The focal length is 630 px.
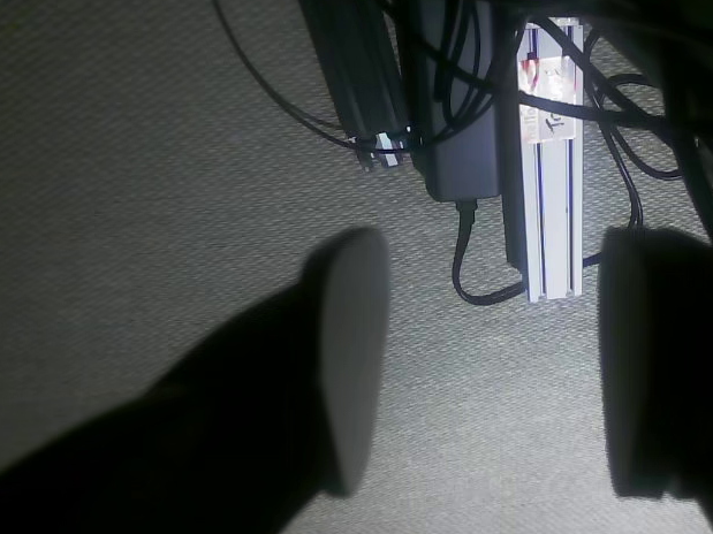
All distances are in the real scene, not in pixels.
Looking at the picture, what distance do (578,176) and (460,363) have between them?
0.319 m

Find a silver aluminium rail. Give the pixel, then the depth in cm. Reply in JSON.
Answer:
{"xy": [551, 192], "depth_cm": 60.5}

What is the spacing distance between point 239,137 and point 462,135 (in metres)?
0.222

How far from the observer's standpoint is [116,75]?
64.7 cm

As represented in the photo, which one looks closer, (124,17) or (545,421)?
(124,17)

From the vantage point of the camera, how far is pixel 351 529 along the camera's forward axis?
40.50 inches

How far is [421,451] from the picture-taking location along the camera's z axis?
91.5 cm

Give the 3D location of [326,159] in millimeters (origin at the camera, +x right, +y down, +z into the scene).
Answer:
(-26, -108, 669)

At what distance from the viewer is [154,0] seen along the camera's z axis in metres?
0.606

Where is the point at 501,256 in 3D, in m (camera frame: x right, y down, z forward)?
(0.169, -0.013, 0.720)

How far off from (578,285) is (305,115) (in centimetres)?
33.2

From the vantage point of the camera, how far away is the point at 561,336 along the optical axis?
776 millimetres

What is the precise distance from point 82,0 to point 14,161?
0.183 meters

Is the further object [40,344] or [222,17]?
[40,344]

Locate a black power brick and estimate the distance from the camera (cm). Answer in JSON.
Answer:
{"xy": [452, 101], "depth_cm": 55.0}

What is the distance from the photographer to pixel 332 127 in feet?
2.128

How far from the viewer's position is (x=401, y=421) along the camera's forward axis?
34.65 inches

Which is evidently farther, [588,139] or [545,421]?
[545,421]

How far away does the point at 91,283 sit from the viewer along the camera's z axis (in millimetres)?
783
